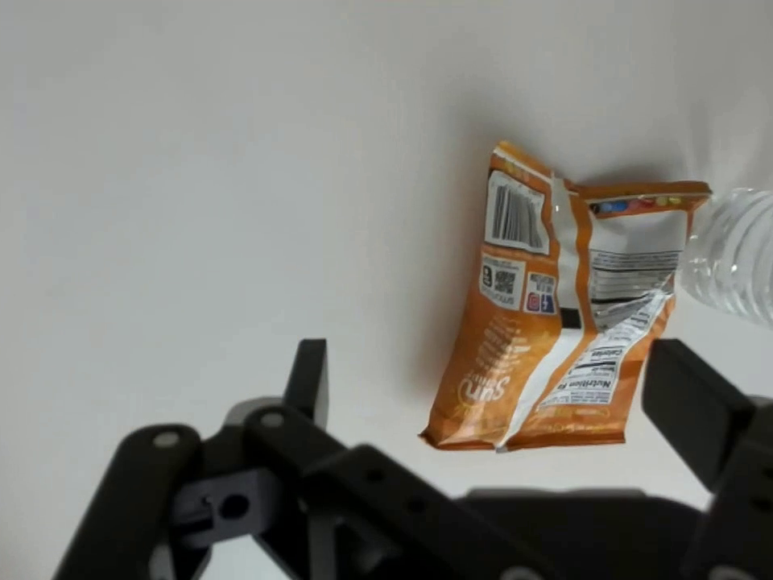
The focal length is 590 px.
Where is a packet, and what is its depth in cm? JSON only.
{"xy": [569, 304], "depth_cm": 26.8}
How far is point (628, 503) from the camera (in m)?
0.094
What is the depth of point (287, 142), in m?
0.266
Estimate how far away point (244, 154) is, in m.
0.263
